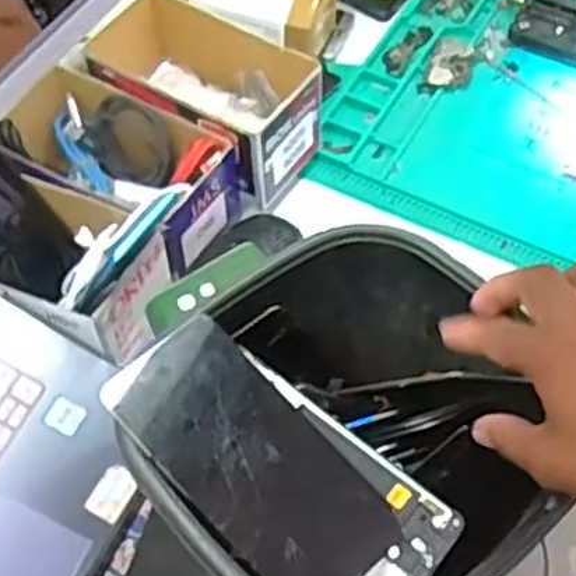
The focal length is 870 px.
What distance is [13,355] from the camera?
63.9 centimetres

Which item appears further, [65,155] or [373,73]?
[373,73]

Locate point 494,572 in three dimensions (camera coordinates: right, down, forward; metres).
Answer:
(0.096, 0.133, 0.392)

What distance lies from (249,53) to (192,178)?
134 millimetres

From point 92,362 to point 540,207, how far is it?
1.411ft

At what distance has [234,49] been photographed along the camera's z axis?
79.8cm

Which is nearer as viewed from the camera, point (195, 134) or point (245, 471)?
point (245, 471)

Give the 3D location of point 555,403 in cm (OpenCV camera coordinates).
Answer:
(11.9, 5.1, 37.6)

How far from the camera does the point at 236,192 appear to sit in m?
0.790

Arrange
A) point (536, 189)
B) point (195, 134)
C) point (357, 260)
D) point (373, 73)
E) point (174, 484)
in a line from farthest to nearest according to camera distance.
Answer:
point (373, 73) → point (536, 189) → point (195, 134) → point (357, 260) → point (174, 484)

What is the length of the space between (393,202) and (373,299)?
289 mm

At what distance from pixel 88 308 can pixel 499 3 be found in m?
0.592

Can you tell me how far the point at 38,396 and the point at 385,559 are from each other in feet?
1.010

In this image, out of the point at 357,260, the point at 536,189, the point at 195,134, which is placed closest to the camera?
the point at 357,260

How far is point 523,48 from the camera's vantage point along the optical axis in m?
0.927

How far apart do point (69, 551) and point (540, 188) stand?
1.731 ft

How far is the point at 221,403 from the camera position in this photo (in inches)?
17.75

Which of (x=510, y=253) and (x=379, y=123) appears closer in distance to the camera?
(x=510, y=253)

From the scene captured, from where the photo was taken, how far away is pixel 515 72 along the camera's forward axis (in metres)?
0.910

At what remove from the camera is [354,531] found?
433 mm

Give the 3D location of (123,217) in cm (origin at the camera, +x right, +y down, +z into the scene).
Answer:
(-12.5, -5.3, 69.7)

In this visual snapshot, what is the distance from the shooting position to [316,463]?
17.53 inches

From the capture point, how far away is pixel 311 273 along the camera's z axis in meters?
0.539
